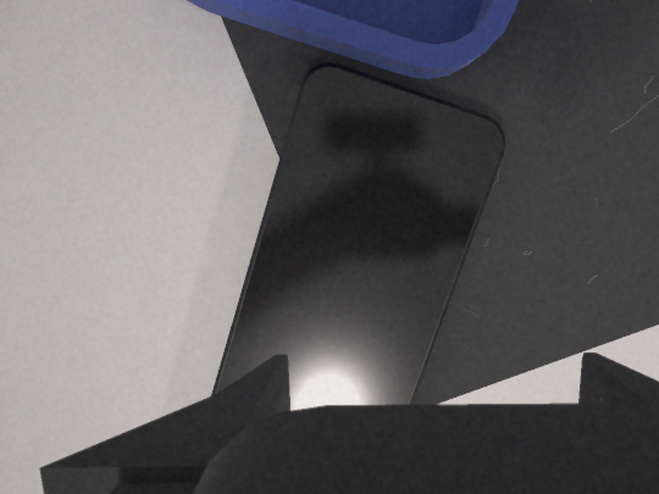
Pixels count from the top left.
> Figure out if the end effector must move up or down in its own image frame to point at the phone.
Go up.
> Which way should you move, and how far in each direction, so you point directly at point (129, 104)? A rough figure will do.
Jog 101 millimetres left and 59 millimetres up.
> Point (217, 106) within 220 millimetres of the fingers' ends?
Yes
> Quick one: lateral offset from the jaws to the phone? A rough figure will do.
19 millimetres left.
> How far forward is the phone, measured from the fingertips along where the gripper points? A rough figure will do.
Approx. 93 millimetres.
